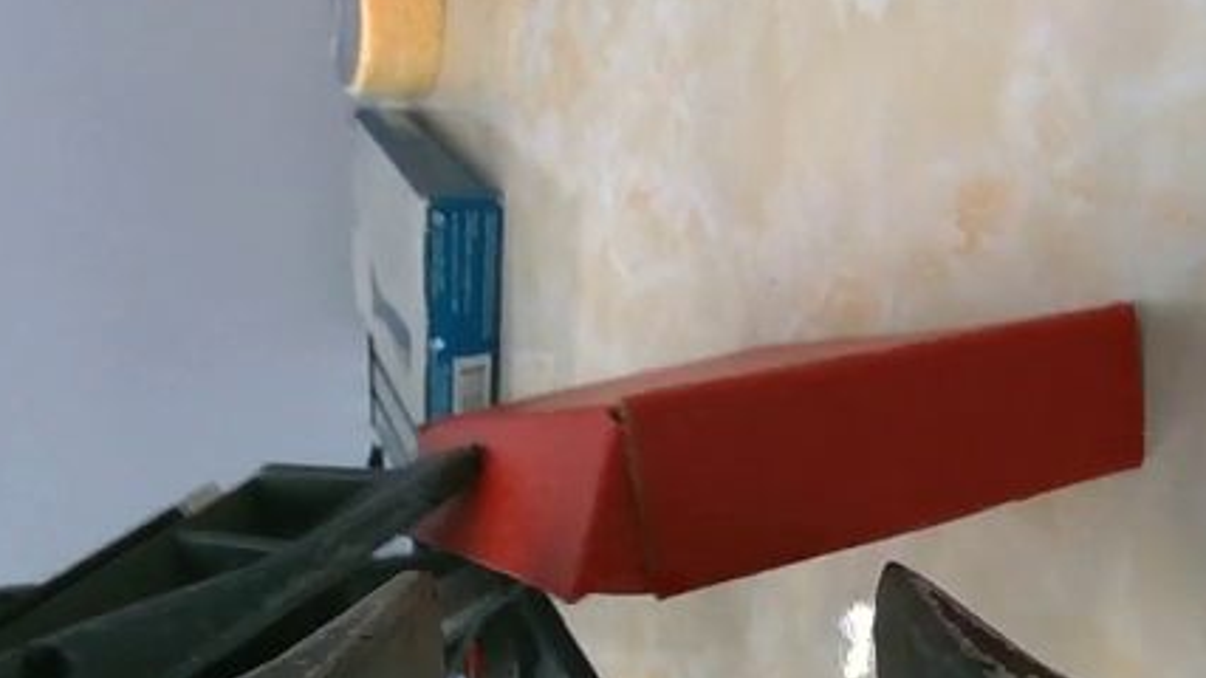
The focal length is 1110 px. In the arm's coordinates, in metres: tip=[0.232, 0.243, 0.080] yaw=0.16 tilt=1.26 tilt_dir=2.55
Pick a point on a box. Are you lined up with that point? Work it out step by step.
Box: pixel (427, 216)
Spot straight below the gripper: (1073, 542)
Gap right in the picture ≈ -0.326 m
Gap up in the picture ≈ 0.061 m
Picture right, in the arm's axes = (cos(yaw), sin(yaw)) = (cos(0.16), sin(0.16)) = (0.987, 0.159)
Picture up, in the arm's axes = (-sin(yaw), cos(yaw)) = (-0.159, 0.987)
Move = gap right × picture right + gap up × picture up = -0.326 × (0.987, 0.159) + 0.061 × (-0.159, 0.987) = (-0.331, 0.008) m
New position = tip + move = (0.232, 0.243) + (-0.331, 0.008) = (-0.099, 0.251) m
Length of the move = √((-0.331)² + 0.008²) = 0.331 m
Lined up (within 0.02 m)? 0.331 ≥ 0.02, so no
